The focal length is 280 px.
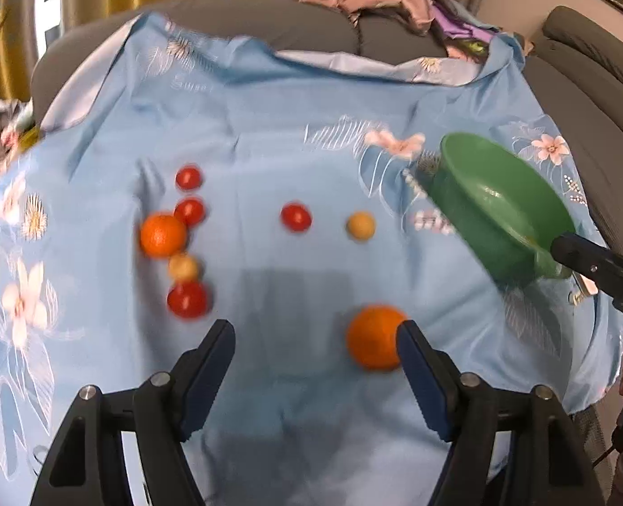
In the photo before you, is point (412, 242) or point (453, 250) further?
point (412, 242)

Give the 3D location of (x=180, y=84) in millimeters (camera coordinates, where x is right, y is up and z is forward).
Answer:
(-253, 321, 409)

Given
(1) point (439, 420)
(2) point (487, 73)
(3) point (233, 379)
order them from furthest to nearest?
1. (2) point (487, 73)
2. (3) point (233, 379)
3. (1) point (439, 420)

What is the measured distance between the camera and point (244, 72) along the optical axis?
1.439 feet

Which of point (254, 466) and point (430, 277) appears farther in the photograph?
point (430, 277)

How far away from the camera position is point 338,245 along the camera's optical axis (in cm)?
24.9

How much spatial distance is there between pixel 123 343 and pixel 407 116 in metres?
0.528

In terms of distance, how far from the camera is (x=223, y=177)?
28.4 centimetres

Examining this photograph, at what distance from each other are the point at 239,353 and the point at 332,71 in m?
0.571

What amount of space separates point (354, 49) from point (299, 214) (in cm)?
52.4

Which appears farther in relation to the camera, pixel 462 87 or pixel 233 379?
pixel 462 87

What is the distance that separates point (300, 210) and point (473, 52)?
739 mm

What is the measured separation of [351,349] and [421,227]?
13.9 centimetres

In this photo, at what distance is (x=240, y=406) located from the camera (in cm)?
15.5

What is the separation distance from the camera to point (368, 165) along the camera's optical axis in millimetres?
309

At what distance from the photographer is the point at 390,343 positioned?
0.159 m

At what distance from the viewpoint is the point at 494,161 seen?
12.07 inches

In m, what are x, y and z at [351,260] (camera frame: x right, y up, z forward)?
(0.035, -0.006, 0.241)

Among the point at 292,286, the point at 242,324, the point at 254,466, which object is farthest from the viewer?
the point at 292,286

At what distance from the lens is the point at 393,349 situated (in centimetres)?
15.9

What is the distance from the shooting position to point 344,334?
0.198m

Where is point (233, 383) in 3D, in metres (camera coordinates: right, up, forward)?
(-0.053, -0.088, 0.165)

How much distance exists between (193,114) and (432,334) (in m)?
0.368
